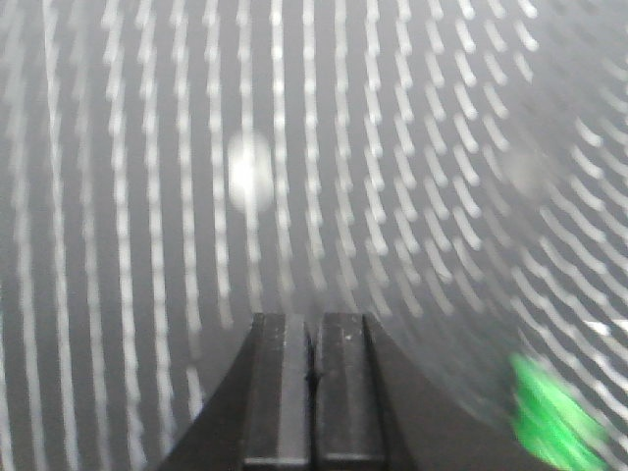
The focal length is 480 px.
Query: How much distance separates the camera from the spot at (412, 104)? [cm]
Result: The spot at (412, 104) sits about 24.1 cm away.
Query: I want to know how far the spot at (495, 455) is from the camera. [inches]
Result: The spot at (495, 455) sits about 2.4 in away.
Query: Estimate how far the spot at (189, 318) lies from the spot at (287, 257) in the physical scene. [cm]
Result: Around 5.3 cm, point to point.
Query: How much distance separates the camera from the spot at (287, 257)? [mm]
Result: I'd say 230 mm.
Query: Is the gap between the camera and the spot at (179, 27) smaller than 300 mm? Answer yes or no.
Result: yes
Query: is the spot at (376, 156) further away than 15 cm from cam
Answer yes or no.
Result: yes
